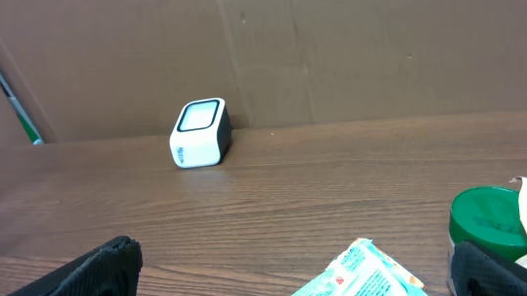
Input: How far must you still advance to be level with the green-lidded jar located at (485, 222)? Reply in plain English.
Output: The green-lidded jar located at (485, 222) lies ahead of the gripper tips, along the gripper axis, by 0.108 metres.
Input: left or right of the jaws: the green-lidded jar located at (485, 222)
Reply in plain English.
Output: To bring the tool in line with the green-lidded jar located at (485, 222), nudge it right.
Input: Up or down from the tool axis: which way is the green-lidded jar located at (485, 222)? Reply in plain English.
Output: In the gripper frame, the vertical direction toward the green-lidded jar located at (485, 222) is down.
